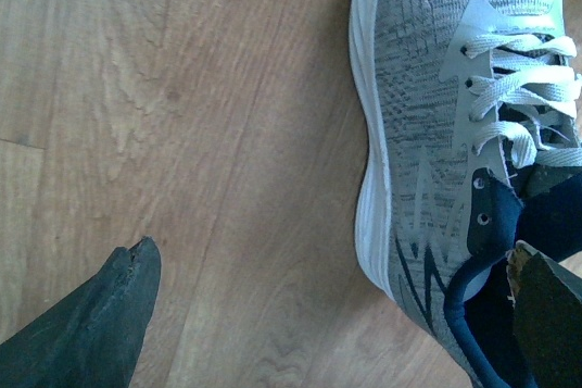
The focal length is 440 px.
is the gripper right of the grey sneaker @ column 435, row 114 no
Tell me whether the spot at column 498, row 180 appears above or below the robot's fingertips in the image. above
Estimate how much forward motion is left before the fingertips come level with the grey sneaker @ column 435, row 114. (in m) 0.104
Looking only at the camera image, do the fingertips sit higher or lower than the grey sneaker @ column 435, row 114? lower
